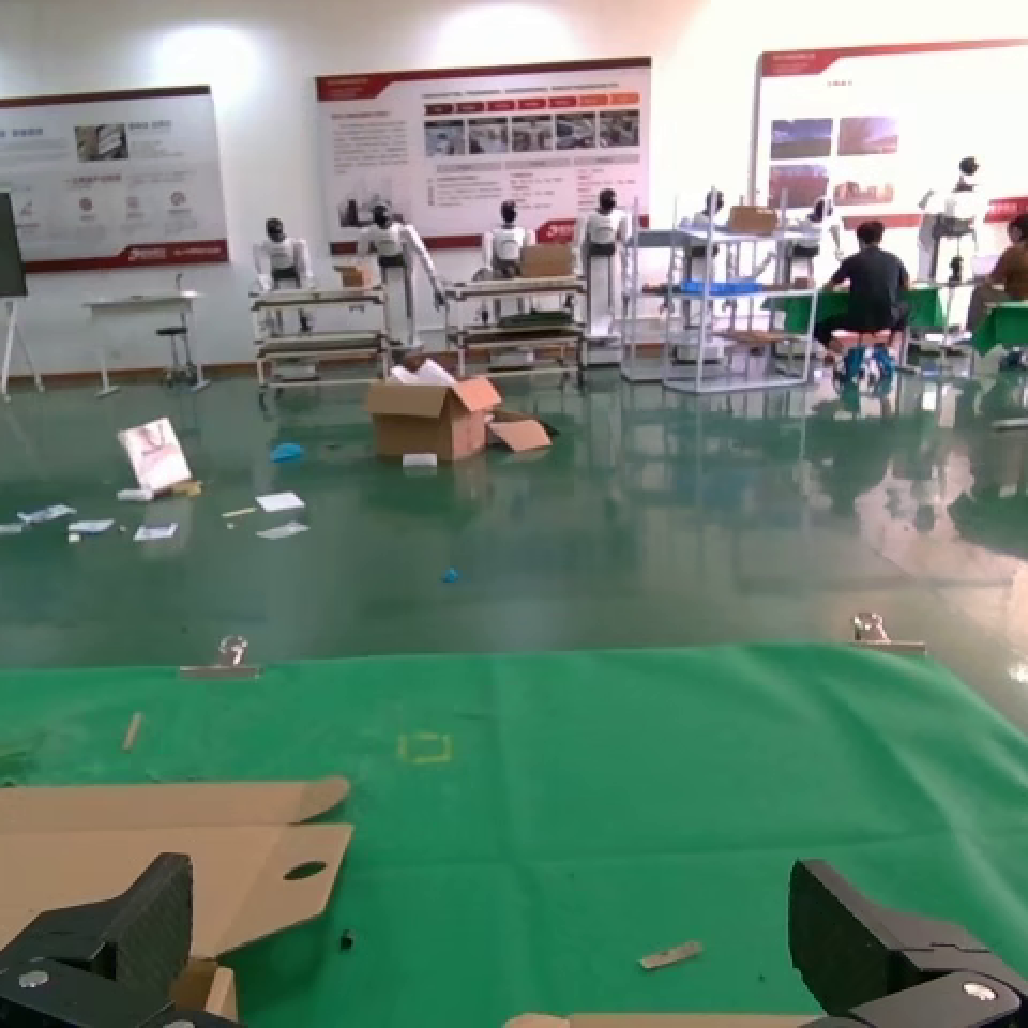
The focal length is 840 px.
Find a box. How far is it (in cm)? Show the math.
Pixel: (420, 418)
Endpoints: (374, 423), (485, 418)
Span in the image = √((485 - 374)² + (423 - 418)²) = 111 px
Physical span ≈ 58.4 cm
Distance from the camera = focal length · physical span / span in the image = 840 · 58.4 / 111 = 441.9 cm
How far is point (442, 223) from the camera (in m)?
6.477
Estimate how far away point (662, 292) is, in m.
6.458
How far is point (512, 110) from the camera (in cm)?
619.1
